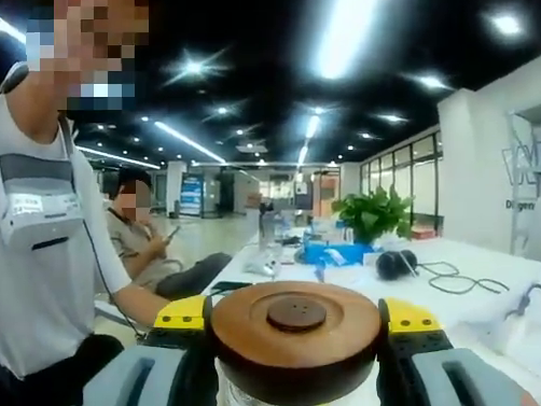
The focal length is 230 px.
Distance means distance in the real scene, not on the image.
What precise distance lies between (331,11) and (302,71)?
3.665 feet

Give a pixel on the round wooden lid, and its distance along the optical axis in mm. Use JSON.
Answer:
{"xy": [295, 340], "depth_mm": 71}

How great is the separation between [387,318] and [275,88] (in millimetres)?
3538

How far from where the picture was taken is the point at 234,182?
5.71 meters

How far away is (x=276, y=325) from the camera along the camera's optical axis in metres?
0.08

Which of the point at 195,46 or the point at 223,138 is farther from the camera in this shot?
the point at 223,138

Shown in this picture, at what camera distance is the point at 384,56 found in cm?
205.7

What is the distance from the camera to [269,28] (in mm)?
1892

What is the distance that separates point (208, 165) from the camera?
5.80 metres

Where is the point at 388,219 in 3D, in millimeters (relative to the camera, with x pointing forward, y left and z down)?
(835, -473, 70)

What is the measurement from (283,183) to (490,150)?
4466 mm

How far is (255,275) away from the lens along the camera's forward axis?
0.71 metres

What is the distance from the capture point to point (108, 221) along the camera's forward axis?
995mm

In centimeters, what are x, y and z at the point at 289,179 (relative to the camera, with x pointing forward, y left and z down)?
(554.3, -45.8, -57.7)

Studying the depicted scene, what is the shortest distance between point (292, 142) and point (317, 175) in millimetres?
990

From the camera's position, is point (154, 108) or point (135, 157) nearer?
point (154, 108)

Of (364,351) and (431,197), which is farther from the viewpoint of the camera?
(431,197)

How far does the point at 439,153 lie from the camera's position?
3489 mm
